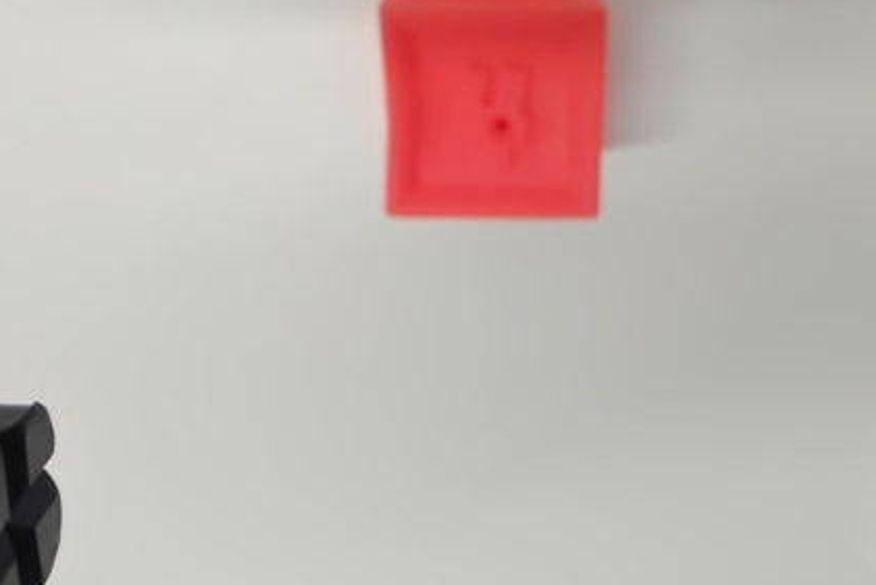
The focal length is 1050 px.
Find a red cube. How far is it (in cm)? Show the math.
Location: (494, 61)
Edges: (388, 95), (604, 95)
Apparent size = 604 - 388 = 216 px
Actual size ~ 5.2 cm
Distance = focal length * actual size / apparent size = 1050 * 5.2 / 216 = 25.3 cm
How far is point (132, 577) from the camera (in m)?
0.356
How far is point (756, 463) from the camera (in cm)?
34.1
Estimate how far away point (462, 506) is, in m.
0.347
